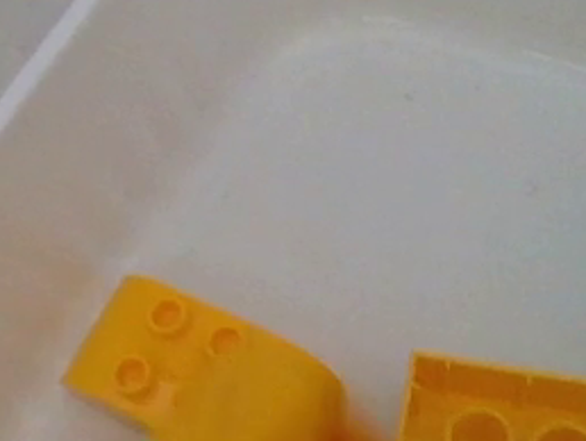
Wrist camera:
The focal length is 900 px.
Seen from the camera, which is farther off, the spot at (521, 176) or the spot at (210, 364)? The spot at (521, 176).
Seen from the camera, which is farther off, the spot at (76, 101) or the spot at (548, 157)? The spot at (548, 157).
From the camera, how far is the spot at (107, 280)? Roughly is fine. 23 centimeters.
How far is the spot at (403, 239) from me, looking through this camera? Roughly is fine. 23 centimeters.
What's the depth to the spot at (312, 187)? Roughly is fine. 24 centimeters.
In three-dimensional space, how far apart are the spot at (76, 101) and the spot at (548, 157)? Roughly is fine. 12 centimeters.
